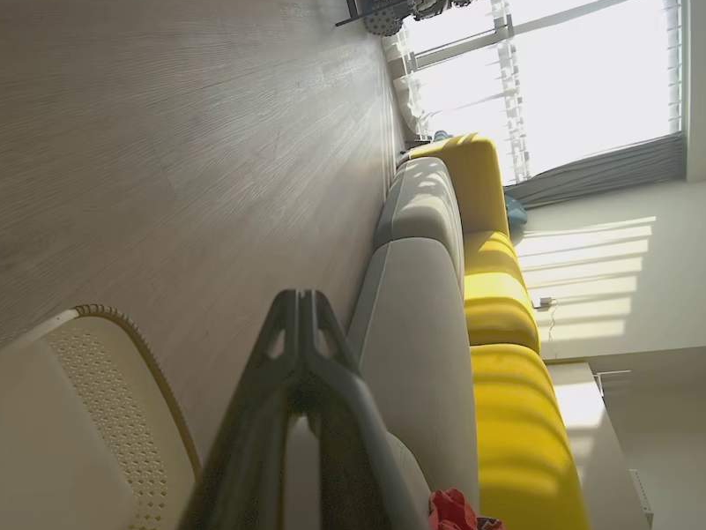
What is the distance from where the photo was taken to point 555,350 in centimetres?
243.5

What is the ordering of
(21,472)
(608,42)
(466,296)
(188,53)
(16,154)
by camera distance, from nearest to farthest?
(21,472) < (16,154) < (188,53) < (466,296) < (608,42)

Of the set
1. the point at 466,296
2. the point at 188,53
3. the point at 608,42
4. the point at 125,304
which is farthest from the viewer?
the point at 608,42

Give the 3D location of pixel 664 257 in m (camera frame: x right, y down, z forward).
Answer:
(2.067, -0.055, 3.014)

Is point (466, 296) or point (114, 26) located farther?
point (466, 296)

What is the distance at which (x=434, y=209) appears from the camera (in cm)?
212.1

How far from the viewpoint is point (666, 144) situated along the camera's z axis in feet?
12.475

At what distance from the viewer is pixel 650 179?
12.935ft

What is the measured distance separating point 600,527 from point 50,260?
6.272 ft

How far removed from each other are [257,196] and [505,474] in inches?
47.72

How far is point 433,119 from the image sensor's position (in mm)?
3894

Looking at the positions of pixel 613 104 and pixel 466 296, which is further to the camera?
pixel 613 104

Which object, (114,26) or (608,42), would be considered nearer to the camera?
(114,26)

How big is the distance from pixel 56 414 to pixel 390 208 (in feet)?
6.383

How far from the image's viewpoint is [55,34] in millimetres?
552

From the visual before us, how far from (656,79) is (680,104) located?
0.301 m

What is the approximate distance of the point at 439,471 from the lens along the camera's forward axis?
0.962m

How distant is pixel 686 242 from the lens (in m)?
3.110

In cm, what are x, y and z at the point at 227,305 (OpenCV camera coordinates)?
(-25.7, 8.3, 86.2)

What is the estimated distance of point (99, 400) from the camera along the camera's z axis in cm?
46.0

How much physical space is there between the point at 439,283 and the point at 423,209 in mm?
622

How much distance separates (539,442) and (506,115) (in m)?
3.046

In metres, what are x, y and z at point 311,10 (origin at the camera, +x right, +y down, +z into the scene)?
(-0.178, -1.090, 1.780)
